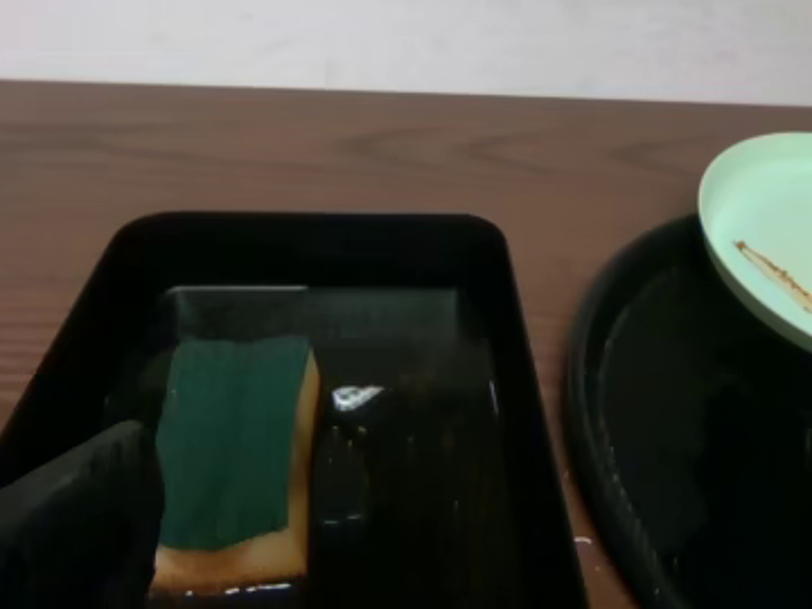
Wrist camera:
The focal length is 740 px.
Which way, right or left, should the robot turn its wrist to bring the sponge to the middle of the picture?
Left.
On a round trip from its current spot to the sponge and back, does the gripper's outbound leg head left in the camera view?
Yes.
